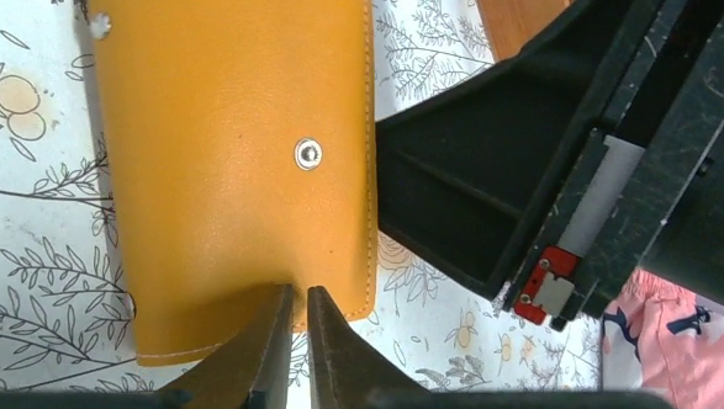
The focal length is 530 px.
[request] How far is the point at column 413, row 83 located from the point at column 645, row 311? [cm]
[reply] About 29.2cm apart.
[request] Depth reading at the point at column 645, row 311? [cm]
[reply] Roughly 43.1cm.
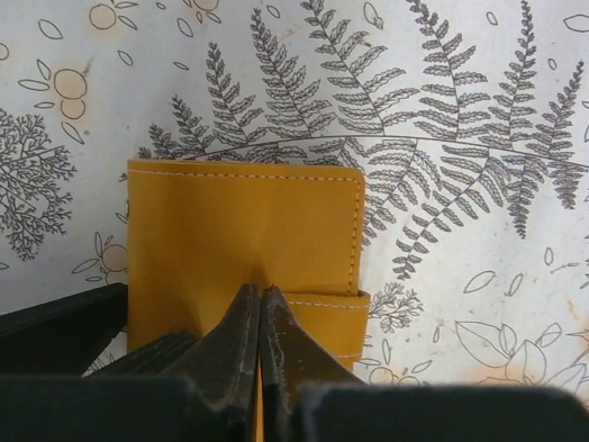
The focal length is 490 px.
[request] How far is the point at column 127, row 53 located from the point at column 23, row 279? [cm]
[reply] About 8.6cm apart.
[request] Depth reading at the point at column 23, row 279? [cm]
[reply] Roughly 16.3cm.
